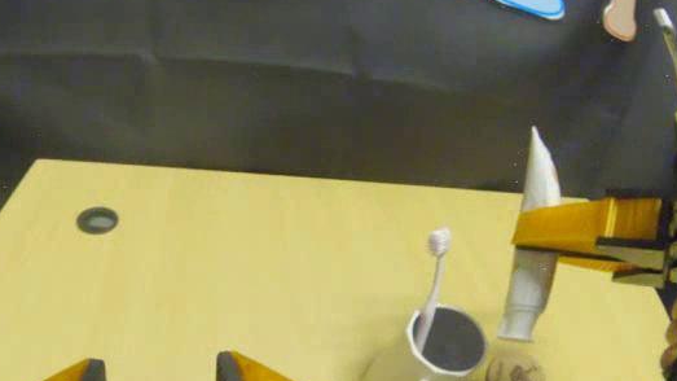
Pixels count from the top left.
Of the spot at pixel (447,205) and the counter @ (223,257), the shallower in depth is the counter @ (223,257).
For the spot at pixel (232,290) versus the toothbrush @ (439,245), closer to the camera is the toothbrush @ (439,245).
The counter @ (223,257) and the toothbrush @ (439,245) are 29.5 centimeters apart.
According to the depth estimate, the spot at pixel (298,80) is 64.4 centimeters from the camera.
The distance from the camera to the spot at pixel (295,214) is 62.5 centimeters.
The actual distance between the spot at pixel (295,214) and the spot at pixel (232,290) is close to 19.8 centimeters.
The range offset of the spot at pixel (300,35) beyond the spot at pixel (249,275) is 12.2 centimeters.
